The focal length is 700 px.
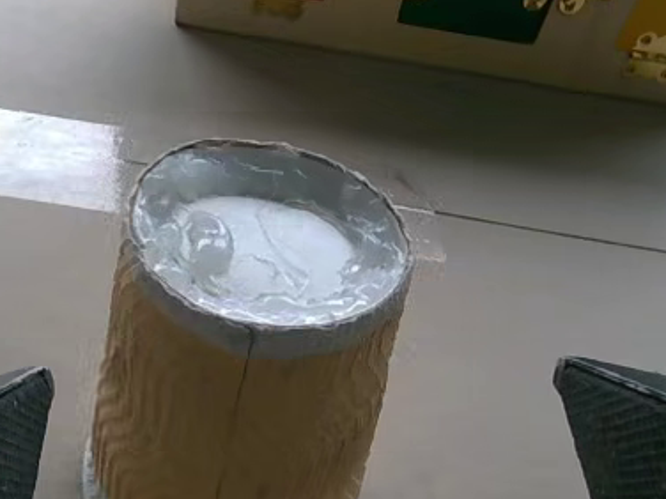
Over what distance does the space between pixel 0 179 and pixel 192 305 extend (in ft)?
0.572

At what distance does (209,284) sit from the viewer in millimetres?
115

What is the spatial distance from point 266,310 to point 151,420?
3.3 centimetres

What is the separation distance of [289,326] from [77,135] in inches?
7.95

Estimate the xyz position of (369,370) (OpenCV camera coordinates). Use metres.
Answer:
(0.007, 0.023, 0.133)

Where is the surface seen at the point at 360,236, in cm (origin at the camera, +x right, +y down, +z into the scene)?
(0.5, -0.2, 13.5)

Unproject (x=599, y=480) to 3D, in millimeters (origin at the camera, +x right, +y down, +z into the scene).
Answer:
(35, 31, 95)

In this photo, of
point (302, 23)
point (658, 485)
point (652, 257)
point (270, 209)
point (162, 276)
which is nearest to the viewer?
point (658, 485)

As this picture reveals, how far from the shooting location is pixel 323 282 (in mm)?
123

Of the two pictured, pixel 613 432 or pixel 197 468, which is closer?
pixel 613 432

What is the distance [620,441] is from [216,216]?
75 millimetres

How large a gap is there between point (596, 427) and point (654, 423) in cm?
1.4

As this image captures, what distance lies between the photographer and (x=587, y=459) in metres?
0.099

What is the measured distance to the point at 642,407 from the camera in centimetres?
8.5

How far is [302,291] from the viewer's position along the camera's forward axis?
12.0 cm

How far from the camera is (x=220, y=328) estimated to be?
111 mm

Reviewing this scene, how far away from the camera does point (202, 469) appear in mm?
126

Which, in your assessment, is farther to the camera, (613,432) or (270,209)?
(270,209)

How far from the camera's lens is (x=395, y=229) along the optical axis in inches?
5.49

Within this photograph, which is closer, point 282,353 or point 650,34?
point 282,353

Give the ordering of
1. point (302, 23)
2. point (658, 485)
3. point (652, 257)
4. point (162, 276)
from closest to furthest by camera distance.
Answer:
1. point (658, 485)
2. point (162, 276)
3. point (652, 257)
4. point (302, 23)

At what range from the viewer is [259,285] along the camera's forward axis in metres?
0.118

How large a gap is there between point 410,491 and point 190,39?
0.277 meters
